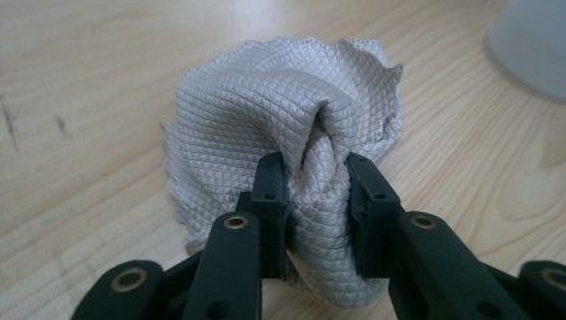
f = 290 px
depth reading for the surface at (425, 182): 14.3 centimetres.
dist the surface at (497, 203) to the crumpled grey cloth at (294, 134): 11.5 centimetres.
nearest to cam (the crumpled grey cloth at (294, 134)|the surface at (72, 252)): The crumpled grey cloth at (294, 134).
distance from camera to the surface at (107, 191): 13.4 centimetres.
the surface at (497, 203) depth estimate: 13.9 centimetres.
